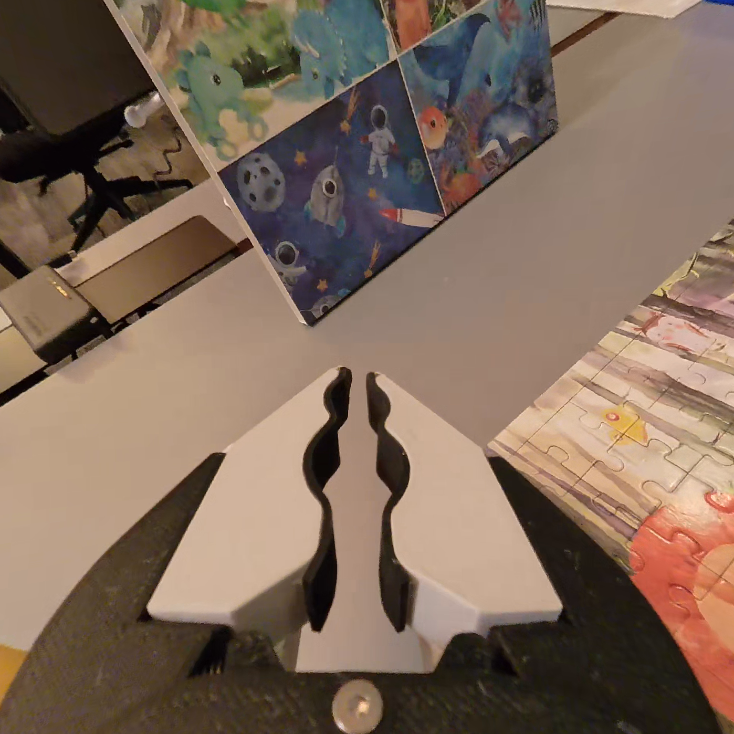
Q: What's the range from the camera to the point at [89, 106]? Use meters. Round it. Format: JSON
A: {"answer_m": 0.24}
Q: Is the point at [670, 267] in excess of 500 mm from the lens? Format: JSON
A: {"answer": false}
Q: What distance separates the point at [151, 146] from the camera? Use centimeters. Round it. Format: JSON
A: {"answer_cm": 280}
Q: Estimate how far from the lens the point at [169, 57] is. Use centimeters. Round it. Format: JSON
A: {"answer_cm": 24}
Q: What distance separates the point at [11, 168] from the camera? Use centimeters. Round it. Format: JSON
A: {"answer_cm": 164}
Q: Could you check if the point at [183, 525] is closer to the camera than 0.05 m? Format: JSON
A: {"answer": false}
